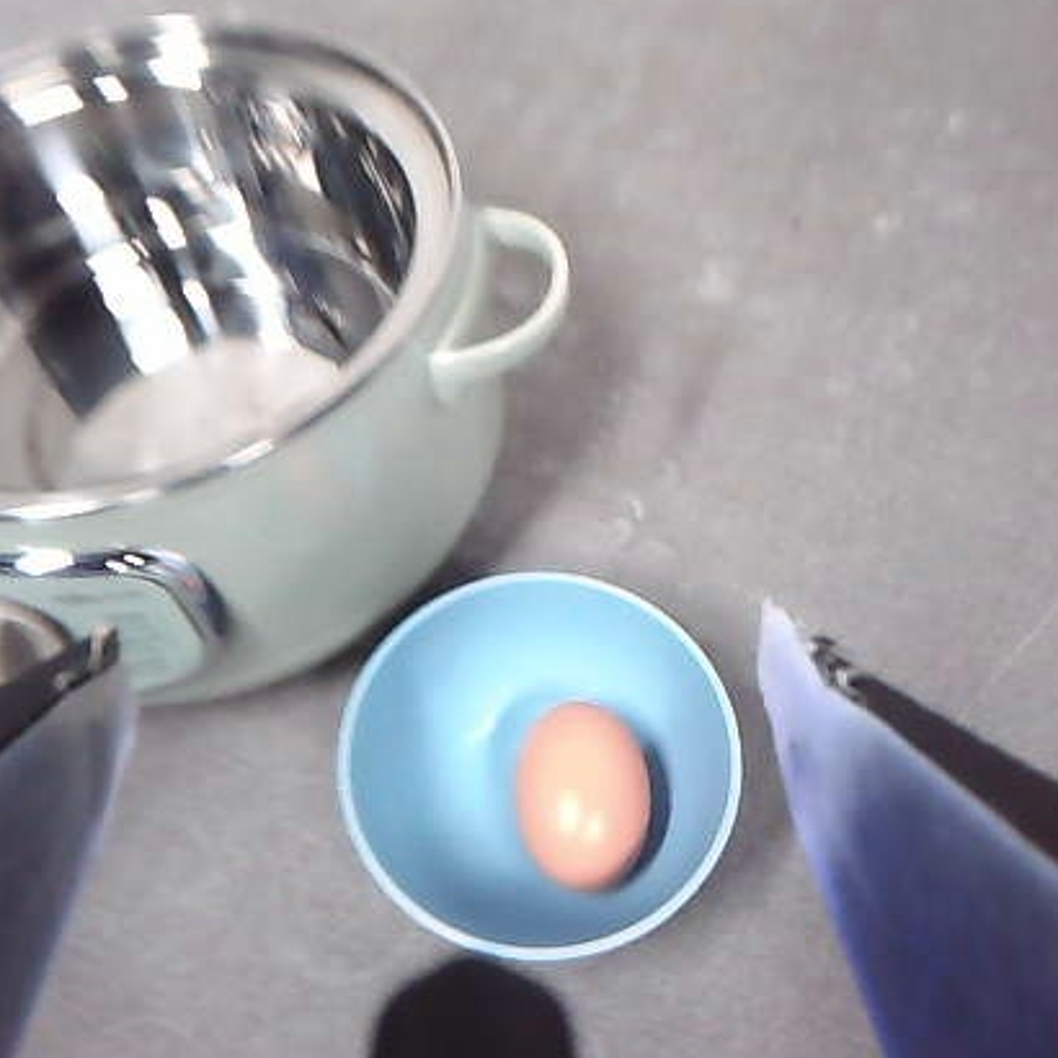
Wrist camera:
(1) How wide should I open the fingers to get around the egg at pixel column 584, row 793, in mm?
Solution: I'd estimate 41 millimeters.
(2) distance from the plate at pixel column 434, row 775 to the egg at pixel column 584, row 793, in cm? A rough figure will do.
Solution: It comes to 6 centimeters.
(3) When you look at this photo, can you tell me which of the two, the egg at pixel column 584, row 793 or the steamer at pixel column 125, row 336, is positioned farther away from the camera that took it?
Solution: It would be the steamer.
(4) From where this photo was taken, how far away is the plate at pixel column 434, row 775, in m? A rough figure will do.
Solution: 0.39 meters or so.
